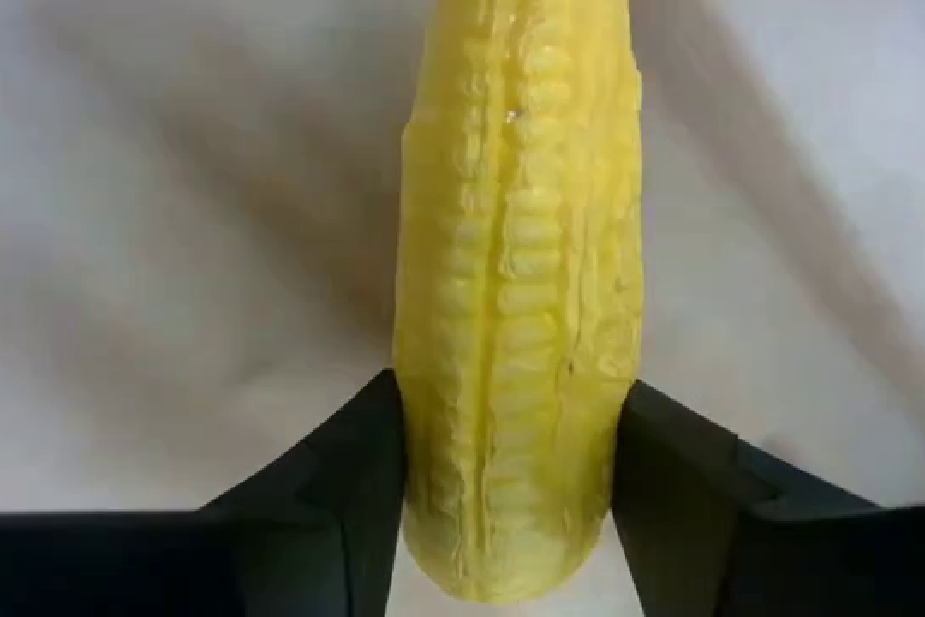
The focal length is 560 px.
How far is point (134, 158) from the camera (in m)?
0.10
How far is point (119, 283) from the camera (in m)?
0.11
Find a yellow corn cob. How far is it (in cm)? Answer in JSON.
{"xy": [519, 280], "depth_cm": 7.9}
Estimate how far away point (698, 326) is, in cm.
13.4
